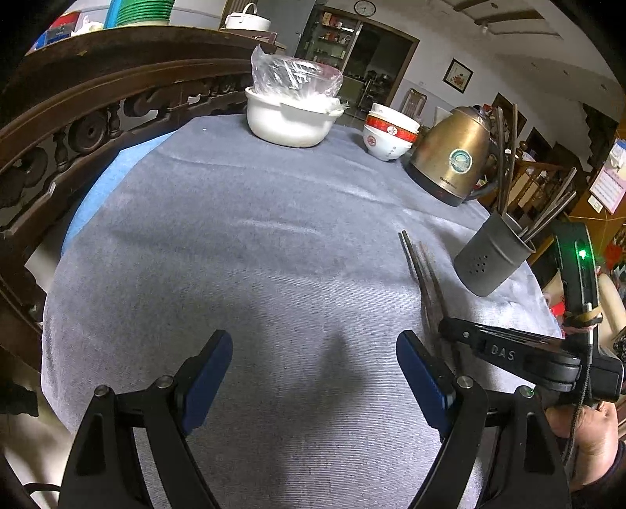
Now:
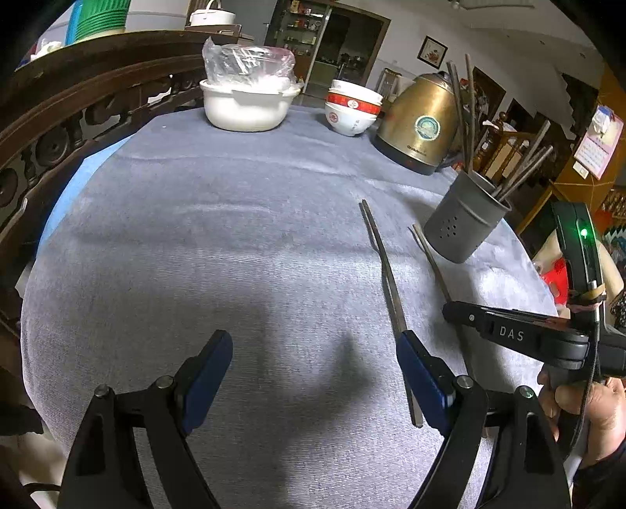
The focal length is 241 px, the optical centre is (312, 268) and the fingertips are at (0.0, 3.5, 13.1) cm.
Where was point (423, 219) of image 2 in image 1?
[453, 252]
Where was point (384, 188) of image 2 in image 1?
[419, 219]
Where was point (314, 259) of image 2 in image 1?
[365, 288]
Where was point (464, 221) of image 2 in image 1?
[493, 260]
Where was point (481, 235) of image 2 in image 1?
[506, 273]
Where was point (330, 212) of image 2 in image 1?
[375, 241]
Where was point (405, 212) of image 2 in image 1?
[438, 244]
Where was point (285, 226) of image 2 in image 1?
[337, 252]
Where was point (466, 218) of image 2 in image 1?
[495, 257]
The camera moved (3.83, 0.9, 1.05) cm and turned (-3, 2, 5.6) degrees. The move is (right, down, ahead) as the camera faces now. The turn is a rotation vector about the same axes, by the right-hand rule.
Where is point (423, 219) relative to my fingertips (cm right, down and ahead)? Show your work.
In image 1: (453, 252)
Lens distortion: too large to triangulate
Depth ≈ 30.3 cm
Right of the camera ≈ 15.3 cm
Down from the camera ≈ -6.8 cm
Offset = (right, down, depth) - fingertips = (15.3, -6.8, 30.3) - (0.0, 3.5, 13.1) = (15.3, -10.3, 17.2) cm
Between the fingers? no
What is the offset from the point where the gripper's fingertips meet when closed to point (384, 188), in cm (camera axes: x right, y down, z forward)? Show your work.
In image 1: (419, 219)
Lens distortion: too large to triangulate
Depth ≈ 32.6 cm
Right of the camera ≈ 10.5 cm
Down from the camera ≈ -11.7 cm
Offset = (right, down, depth) - fingertips = (10.5, -11.7, 32.6) - (0.0, 3.5, 13.1) = (10.5, -15.2, 19.5) cm
Between the fingers? no
